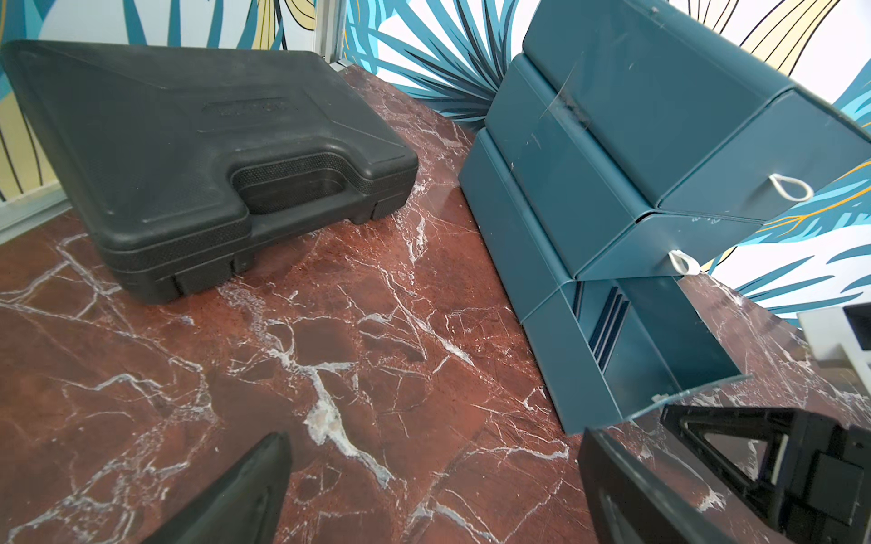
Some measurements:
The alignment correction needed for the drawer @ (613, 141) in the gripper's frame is 0.124 meters to the right and 0.067 meters up.
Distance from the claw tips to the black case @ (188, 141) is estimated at 0.235 meters.
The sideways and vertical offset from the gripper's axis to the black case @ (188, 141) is 0.163 meters to the left and 0.068 meters up.
